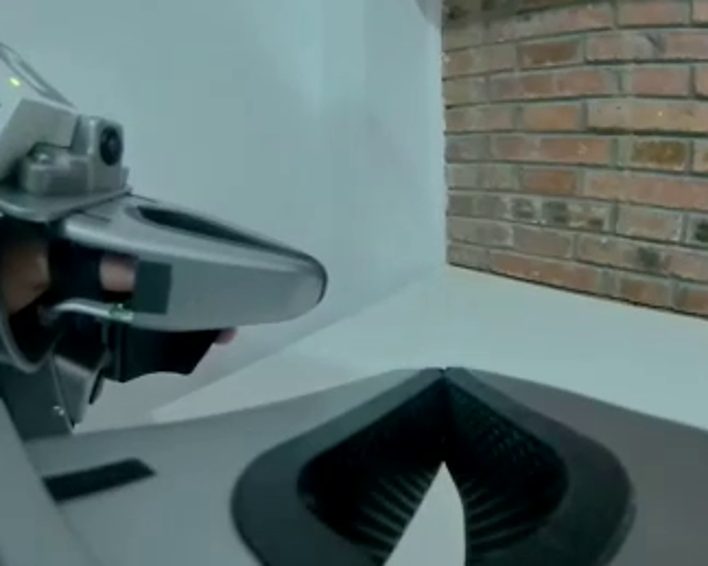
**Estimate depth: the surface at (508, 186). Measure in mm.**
560 mm

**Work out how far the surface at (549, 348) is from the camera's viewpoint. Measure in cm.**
41.3 cm

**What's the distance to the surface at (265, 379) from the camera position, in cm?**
45.3 cm

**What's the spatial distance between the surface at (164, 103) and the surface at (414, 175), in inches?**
18.1 in

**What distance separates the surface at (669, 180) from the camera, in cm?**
33.5 cm

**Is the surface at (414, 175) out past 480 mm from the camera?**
yes

